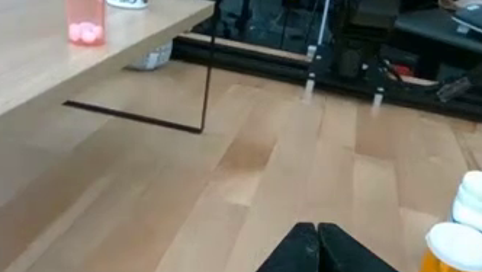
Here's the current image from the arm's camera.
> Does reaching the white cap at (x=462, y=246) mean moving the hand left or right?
right
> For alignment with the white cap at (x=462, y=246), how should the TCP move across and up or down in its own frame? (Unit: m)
0.117 m to the right, 0.106 m down
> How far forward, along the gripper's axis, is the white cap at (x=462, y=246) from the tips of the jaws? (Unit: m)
0.185 m
